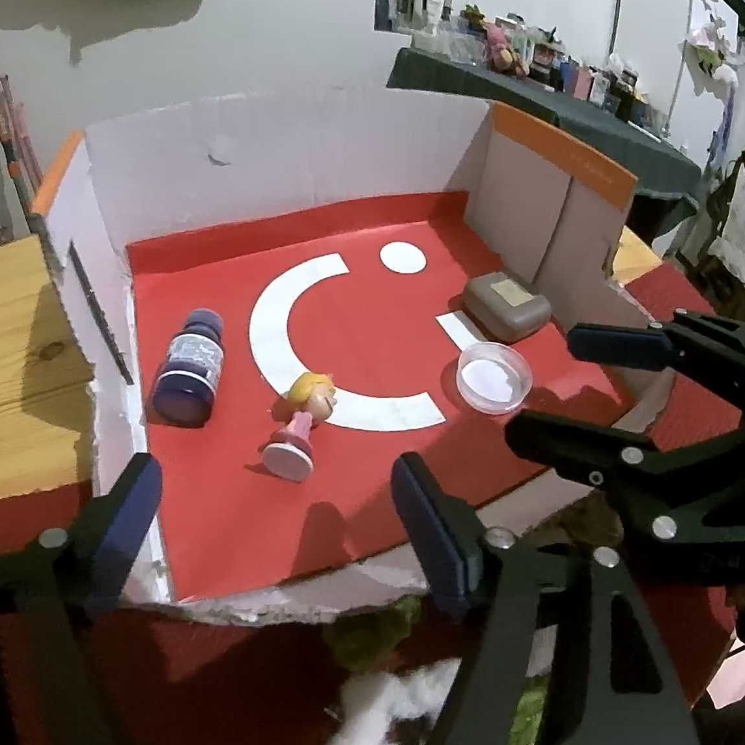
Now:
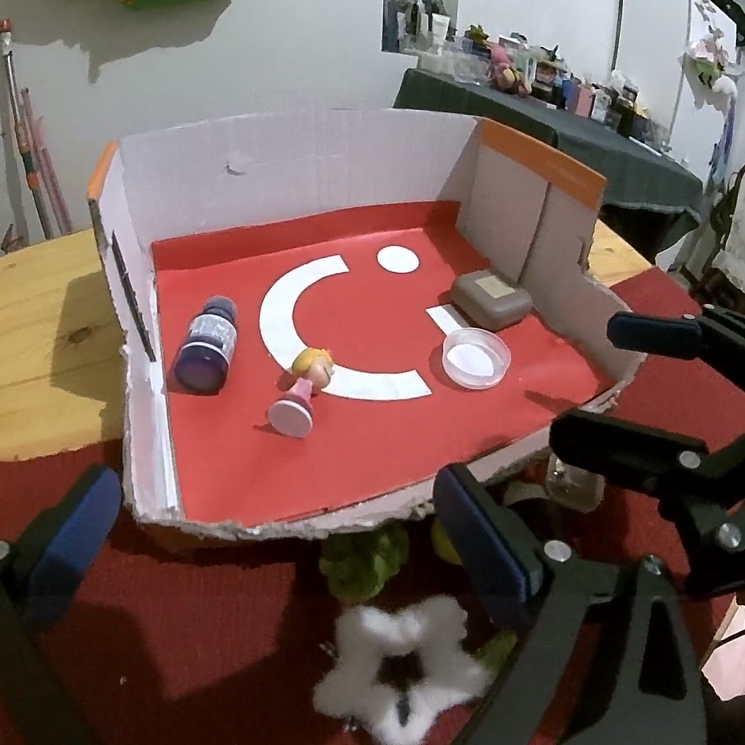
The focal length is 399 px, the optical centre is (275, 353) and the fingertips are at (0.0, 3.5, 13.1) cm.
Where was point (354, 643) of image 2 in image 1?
[361, 707]
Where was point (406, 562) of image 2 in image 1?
[418, 623]
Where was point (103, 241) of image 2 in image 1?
[53, 262]
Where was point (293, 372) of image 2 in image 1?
[289, 399]
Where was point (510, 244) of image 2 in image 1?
[525, 242]
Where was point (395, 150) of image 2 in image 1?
[399, 134]
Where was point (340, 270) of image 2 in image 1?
[339, 271]
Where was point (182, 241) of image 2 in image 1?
[162, 241]
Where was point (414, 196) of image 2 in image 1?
[419, 186]
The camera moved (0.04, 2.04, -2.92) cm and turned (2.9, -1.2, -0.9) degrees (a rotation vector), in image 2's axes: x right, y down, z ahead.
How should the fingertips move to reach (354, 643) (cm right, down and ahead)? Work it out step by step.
In image 1: (361, 707)
Lens distortion: too large to triangulate
Depth ~ 11.3 cm
Right of the camera ~ 2.9 cm
Down from the camera ~ 10.4 cm
Offset = (right, down, depth) - fingertips = (2.9, 10.4, 11.3) - (0.0, 3.5, 13.1) = (2.9, 6.9, -1.8) cm
Between the fingers? no
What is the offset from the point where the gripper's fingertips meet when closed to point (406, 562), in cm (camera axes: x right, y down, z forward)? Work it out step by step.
In image 1: (418, 623)
Lens distortion: too large to triangulate
Depth ~ 14.5 cm
Right of the camera ~ 5.5 cm
Down from the camera ~ 8.8 cm
Offset = (right, down, depth) - fingertips = (5.5, 8.8, 14.5) - (0.0, 3.5, 13.1) = (5.5, 5.3, 1.4) cm
Between the fingers? no
